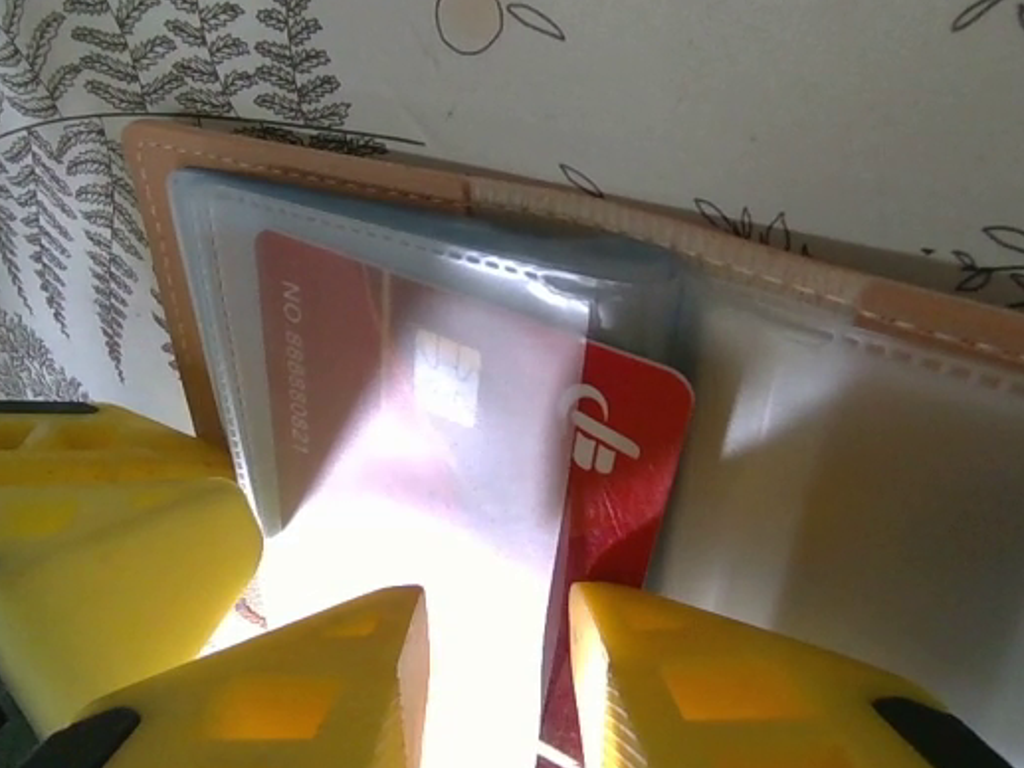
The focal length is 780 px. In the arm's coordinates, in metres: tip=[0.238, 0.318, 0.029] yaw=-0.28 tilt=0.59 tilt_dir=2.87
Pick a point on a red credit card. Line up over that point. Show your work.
Red credit card: pixel (632, 404)
Where the gripper would land: (525, 595)
Offset right in the picture ≈ 0.013 m
Offset up in the picture ≈ 0.032 m
Picture right, in the arm's axes = (cos(yaw), sin(yaw)) = (cos(-0.28), sin(-0.28)) = (0.961, -0.276)
Picture up, in the arm's axes = (-sin(yaw), cos(yaw)) = (0.276, 0.961)
Move = offset right × picture right + offset up × picture up = 0.013 × (0.961, -0.276) + 0.032 × (0.276, 0.961) = (0.021, 0.027) m
New position = tip + move = (0.238, 0.318) + (0.021, 0.027) = (0.259, 0.345) m
Distance to move = √(0.021² + 0.027²) = 0.034 m
Already lined up (within 0.02 m)? 0.034 ≥ 0.02, so no
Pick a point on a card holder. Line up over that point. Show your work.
Card holder: pixel (900, 495)
Where the gripper would land: (525, 595)
Offset right in the picture ≈ 0.037 m
Offset up in the picture ≈ 0.025 m
Picture right, in the arm's axes = (cos(yaw), sin(yaw)) = (cos(-0.28), sin(-0.28)) = (0.961, -0.276)
Picture up, in the arm's axes = (-sin(yaw), cos(yaw)) = (0.276, 0.961)
Move = offset right × picture right + offset up × picture up = 0.037 × (0.961, -0.276) + 0.025 × (0.276, 0.961) = (0.042, 0.014) m
New position = tip + move = (0.238, 0.318) + (0.042, 0.014) = (0.280, 0.332) m
Distance to move = √(0.042² + 0.014²) = 0.044 m
Already lined up (within 0.02 m)? 0.044 ≥ 0.02, so no
